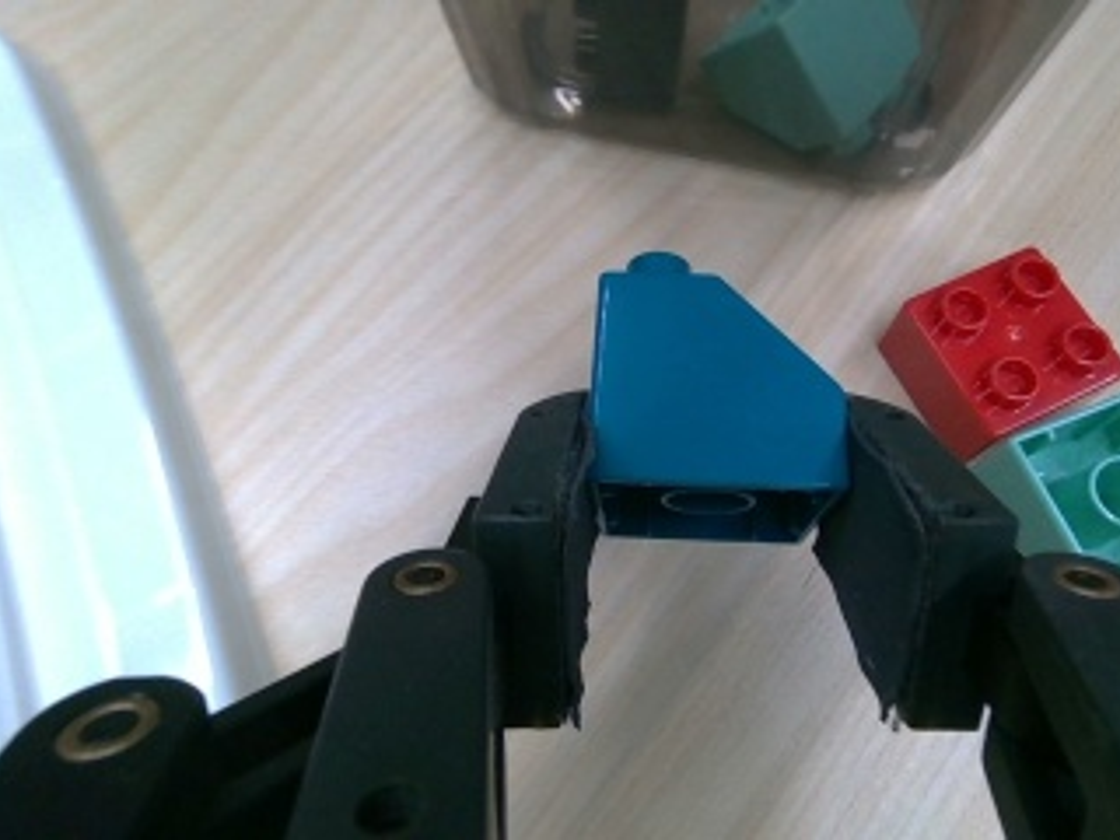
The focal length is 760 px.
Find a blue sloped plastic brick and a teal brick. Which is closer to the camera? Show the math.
Blue sloped plastic brick: pixel (715, 407), depth ≈ 9.9 cm
Teal brick: pixel (810, 61), depth ≈ 14.4 cm
Depths: 9.9 < 14.4
Answer: blue sloped plastic brick
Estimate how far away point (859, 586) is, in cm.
9.2
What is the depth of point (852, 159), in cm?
16.7
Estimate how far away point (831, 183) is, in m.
0.18
